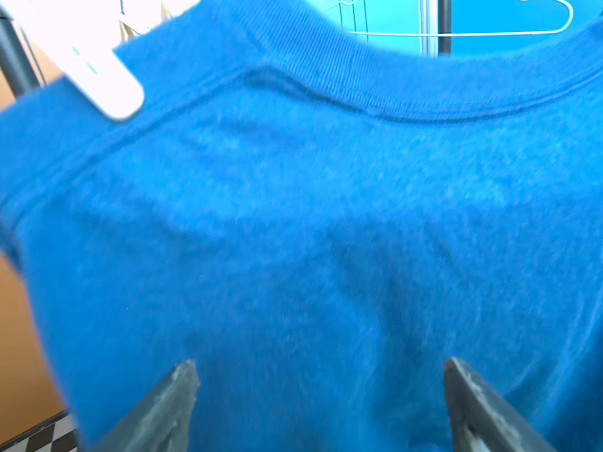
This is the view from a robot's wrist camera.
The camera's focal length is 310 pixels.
Find: distance between gripper tips and the cloth @ 345,212. Give it in inches.
=> 2.2
